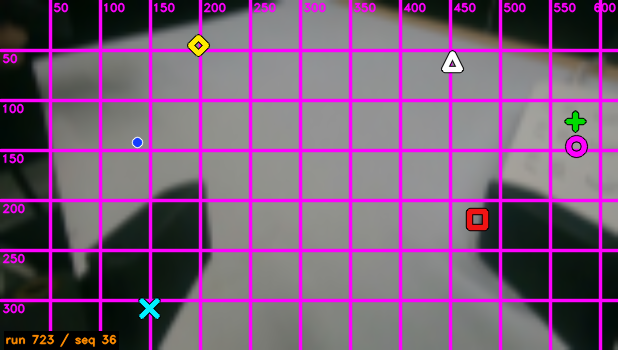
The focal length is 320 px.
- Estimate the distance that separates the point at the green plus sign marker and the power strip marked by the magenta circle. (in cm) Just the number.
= 3.4
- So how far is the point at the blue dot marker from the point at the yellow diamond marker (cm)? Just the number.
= 24.8
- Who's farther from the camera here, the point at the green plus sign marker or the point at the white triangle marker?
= point at the white triangle marker
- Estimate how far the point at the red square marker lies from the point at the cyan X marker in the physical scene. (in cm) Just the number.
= 20.3
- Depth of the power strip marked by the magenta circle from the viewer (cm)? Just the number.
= 21.0
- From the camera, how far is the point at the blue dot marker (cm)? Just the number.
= 29.3
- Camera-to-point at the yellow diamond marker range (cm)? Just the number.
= 47.8
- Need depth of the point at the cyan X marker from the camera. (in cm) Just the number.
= 6.4
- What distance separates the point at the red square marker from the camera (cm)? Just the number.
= 20.7
